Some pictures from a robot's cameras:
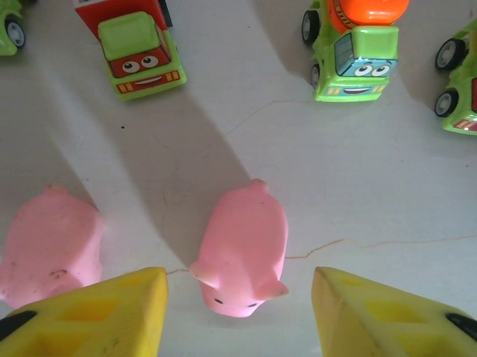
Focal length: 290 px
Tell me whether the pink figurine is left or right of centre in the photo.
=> Left
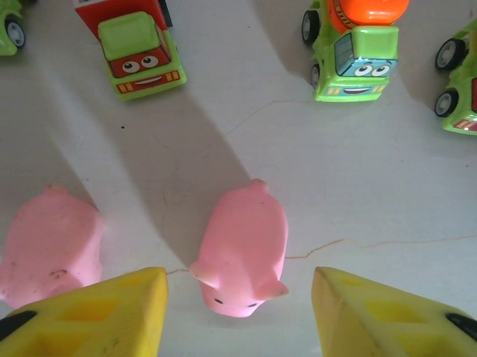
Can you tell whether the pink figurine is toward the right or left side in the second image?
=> Left
